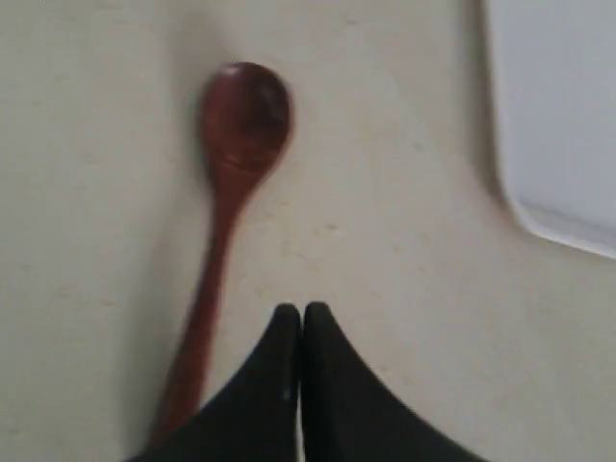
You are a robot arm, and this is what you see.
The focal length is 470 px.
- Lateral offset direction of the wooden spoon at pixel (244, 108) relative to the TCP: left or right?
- Left.
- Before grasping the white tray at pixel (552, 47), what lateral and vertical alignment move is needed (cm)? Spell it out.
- Right: nineteen centimetres / up: six centimetres.
